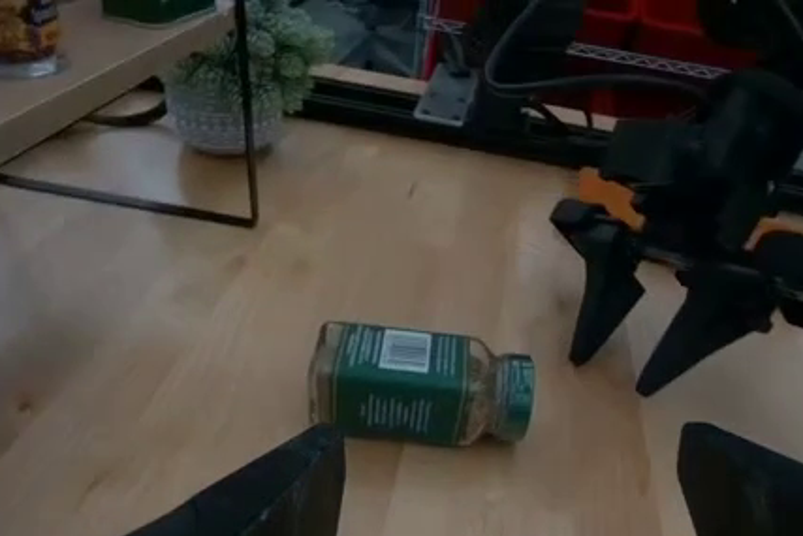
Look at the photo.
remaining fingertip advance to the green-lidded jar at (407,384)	16.2 centimetres.
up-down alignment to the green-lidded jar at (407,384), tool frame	Down by 5.8 centimetres.
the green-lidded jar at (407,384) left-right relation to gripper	Left.
